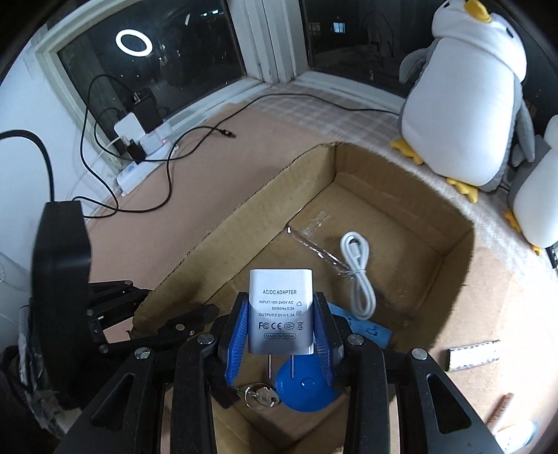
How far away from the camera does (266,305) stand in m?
0.110

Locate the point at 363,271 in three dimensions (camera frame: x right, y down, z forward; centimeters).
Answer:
(6.7, 2.3, 16.5)

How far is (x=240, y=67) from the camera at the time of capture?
0.395m

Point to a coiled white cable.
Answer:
[359, 276]

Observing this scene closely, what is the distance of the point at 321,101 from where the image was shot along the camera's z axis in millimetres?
356

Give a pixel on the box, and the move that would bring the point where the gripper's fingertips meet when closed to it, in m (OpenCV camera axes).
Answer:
[384,175], offset (0.099, -0.102, 0.054)

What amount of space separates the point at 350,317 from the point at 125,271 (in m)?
0.280

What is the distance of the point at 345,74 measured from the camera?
0.357m

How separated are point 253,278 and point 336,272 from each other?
0.100m

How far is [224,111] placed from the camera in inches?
14.91

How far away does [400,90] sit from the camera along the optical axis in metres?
0.294

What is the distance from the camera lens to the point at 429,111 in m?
0.182

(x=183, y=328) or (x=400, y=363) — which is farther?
(x=183, y=328)

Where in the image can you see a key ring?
[260,395]

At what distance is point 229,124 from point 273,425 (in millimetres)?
441

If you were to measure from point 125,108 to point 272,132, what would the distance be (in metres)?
0.279

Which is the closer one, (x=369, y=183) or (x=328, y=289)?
(x=328, y=289)

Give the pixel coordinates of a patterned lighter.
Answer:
(474, 354)

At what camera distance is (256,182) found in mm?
267

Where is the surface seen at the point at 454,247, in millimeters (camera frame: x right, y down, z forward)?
(166, 5, 156)

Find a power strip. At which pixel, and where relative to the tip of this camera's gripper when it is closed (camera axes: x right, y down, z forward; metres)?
(146, 157), offset (-0.238, -0.187, 0.178)

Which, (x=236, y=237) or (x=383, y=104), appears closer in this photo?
(x=236, y=237)
